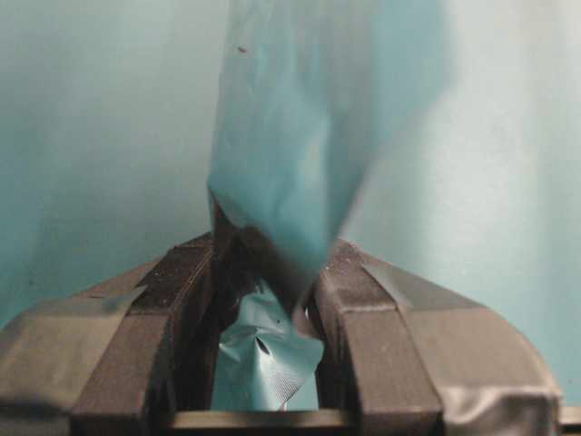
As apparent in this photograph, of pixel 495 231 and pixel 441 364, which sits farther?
pixel 495 231

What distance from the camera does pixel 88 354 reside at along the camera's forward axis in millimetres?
67

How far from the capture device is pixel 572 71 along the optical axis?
0.711ft

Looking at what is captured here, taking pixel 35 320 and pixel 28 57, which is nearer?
pixel 35 320

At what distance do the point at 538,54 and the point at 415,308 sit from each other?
178 millimetres

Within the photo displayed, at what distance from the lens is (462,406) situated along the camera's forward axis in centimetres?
5.9

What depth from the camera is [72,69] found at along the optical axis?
17.9 centimetres

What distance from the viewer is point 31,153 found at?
0.169 m

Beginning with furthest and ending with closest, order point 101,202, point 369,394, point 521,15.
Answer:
1. point 521,15
2. point 101,202
3. point 369,394

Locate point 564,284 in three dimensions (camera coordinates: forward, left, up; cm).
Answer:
(18.0, -9.0, -2.3)

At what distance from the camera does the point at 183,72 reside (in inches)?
7.31

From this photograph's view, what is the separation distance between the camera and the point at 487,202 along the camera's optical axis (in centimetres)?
18.9

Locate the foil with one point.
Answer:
(300, 137)

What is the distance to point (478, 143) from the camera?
0.198 meters

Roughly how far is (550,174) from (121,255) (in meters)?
0.143

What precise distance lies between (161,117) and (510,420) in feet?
0.469

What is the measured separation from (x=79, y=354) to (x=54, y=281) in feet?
0.325

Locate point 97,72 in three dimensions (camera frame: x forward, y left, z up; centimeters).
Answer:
(18.0, 5.7, 4.3)
